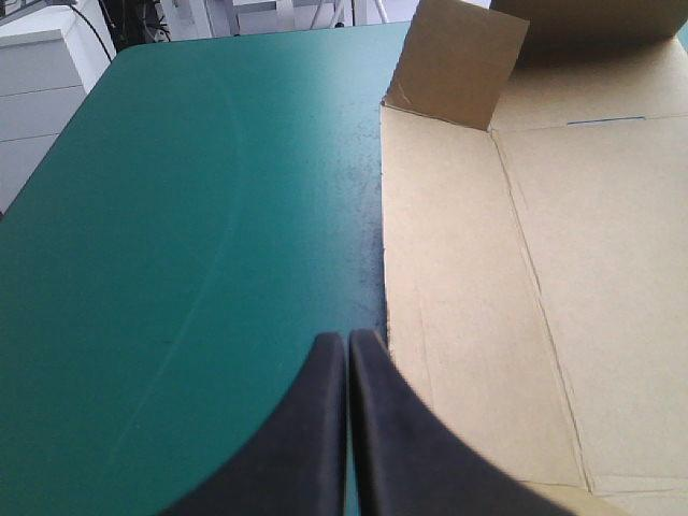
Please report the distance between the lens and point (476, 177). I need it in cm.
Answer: 36.2
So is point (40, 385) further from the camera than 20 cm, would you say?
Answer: Yep
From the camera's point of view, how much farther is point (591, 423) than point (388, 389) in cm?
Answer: 16.2
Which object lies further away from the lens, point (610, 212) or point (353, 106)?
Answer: point (353, 106)
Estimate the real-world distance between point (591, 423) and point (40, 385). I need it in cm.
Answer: 30.3
